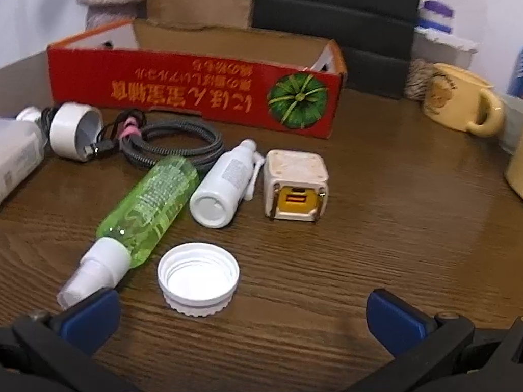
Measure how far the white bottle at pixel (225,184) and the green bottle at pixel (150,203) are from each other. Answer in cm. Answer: Close to 5.1 centimetres.
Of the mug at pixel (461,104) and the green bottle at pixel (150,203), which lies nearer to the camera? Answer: Going with the green bottle.
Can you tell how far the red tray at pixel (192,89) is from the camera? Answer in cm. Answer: That's 37.6 centimetres.
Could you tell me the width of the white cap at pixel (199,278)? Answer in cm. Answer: Maybe 4.1 centimetres.
